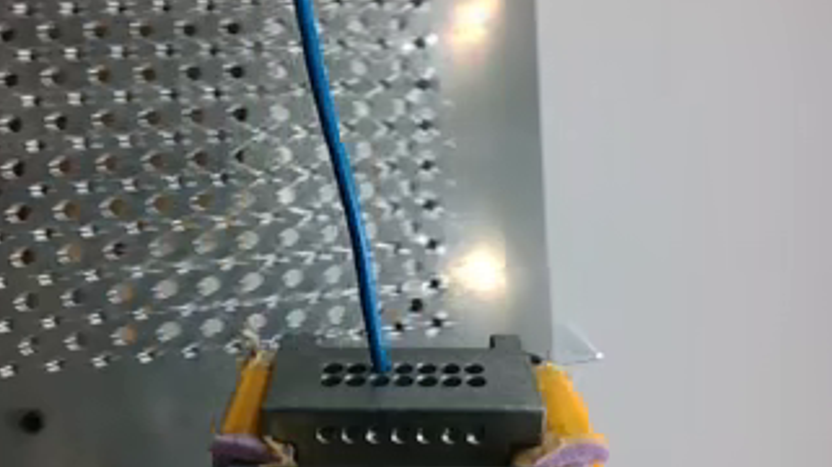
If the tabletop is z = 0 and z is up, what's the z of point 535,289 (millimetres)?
15 mm

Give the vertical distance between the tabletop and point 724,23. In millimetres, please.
0 mm

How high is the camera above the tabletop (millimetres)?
391 mm

